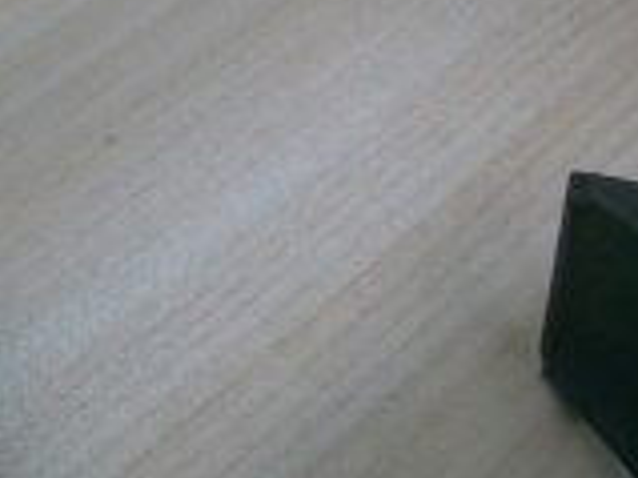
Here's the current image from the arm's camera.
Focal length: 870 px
point 246,18 farther than point 146,435 by: 26mm
point 583,194 distance to camera: 90mm
camera depth of point 214,50: 123mm
depth at point 274,255: 112mm
